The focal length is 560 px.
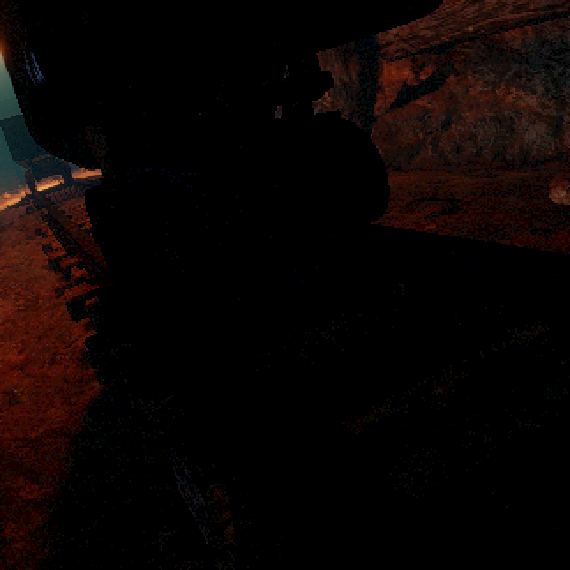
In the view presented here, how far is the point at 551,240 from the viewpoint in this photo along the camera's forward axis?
2.25 metres

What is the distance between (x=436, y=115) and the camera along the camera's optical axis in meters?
4.00

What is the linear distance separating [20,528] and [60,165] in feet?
30.9

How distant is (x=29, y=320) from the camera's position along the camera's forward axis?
10.7ft

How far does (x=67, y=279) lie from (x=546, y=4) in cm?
292

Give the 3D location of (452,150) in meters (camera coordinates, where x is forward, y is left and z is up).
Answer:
(4.01, -1.10, 0.94)

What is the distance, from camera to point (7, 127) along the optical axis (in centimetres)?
865

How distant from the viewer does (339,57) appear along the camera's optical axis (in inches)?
161

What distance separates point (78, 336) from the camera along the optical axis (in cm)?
284

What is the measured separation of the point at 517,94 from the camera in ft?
12.1

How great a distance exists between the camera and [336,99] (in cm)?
425

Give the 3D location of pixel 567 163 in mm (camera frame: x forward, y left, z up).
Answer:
(3382, -1507, 708)

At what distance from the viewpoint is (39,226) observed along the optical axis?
520 cm

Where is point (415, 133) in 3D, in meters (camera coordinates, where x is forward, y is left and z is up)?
(4.09, -0.89, 1.10)
